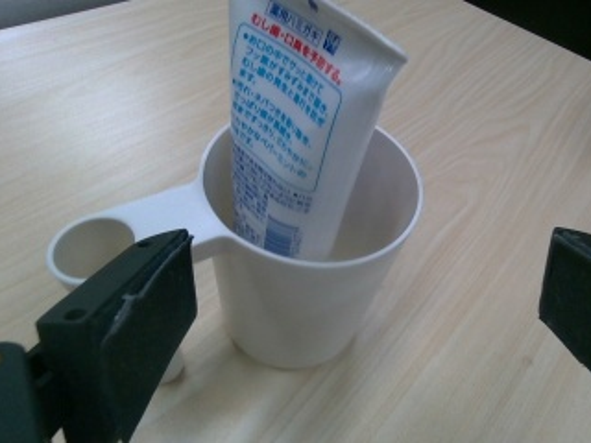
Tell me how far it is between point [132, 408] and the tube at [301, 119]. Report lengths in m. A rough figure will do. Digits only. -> 0.07
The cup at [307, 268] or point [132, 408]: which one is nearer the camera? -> point [132, 408]
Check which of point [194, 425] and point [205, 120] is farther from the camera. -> point [205, 120]
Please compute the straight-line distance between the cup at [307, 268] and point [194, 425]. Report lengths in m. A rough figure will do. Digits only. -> 0.11
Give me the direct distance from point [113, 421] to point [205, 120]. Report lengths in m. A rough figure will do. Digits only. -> 0.25
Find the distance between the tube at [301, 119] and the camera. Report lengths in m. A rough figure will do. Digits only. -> 0.10
